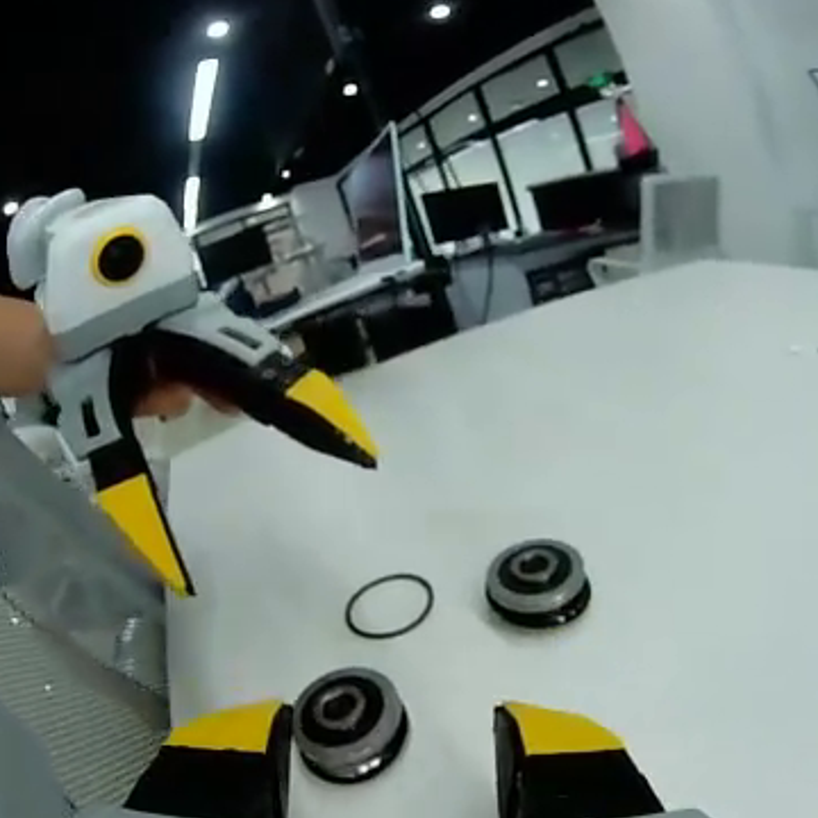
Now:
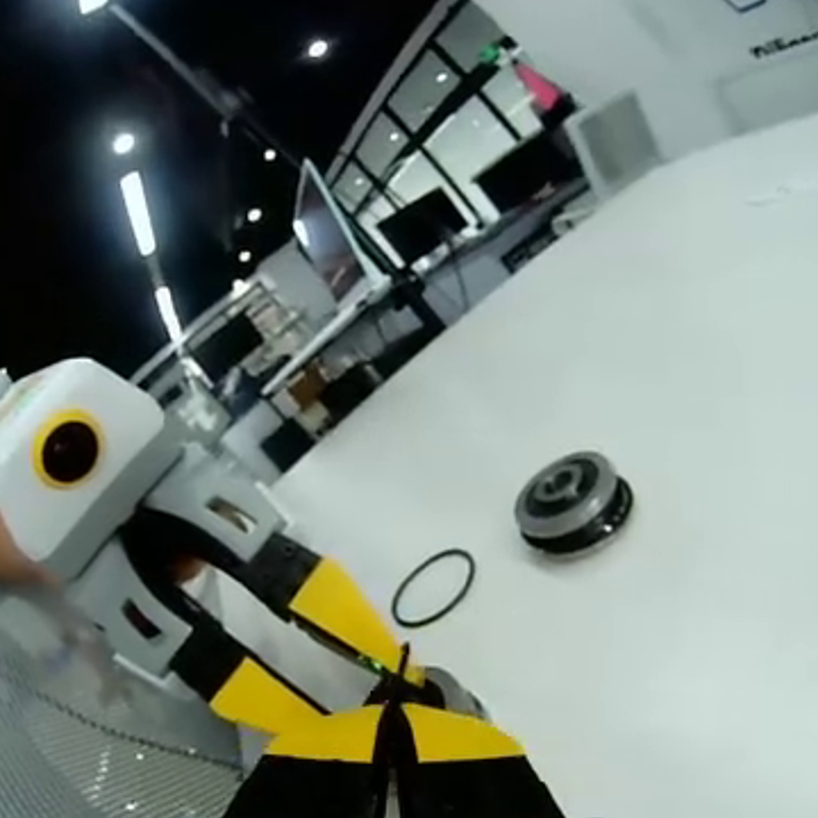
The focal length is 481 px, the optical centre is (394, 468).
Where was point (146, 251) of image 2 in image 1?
[194, 136]
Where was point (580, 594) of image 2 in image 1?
[524, 667]
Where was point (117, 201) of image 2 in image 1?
[188, 80]
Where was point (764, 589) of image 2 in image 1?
[672, 723]
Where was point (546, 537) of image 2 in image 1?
[508, 608]
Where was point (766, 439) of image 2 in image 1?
[719, 594]
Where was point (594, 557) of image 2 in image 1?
[543, 639]
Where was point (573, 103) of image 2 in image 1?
[657, 162]
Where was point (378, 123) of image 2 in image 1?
[463, 100]
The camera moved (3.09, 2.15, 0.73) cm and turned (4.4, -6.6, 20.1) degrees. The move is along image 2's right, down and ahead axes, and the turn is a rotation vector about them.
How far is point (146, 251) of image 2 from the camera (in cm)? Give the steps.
Match in image 1: (194, 136)
Lens distortion: too large to triangulate
Depth by eye ≈ 300.2 cm
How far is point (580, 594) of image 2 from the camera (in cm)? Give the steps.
Match in image 1: (524, 667)
Lens distortion: too large to triangulate
Depth by eye ≈ 14.9 cm
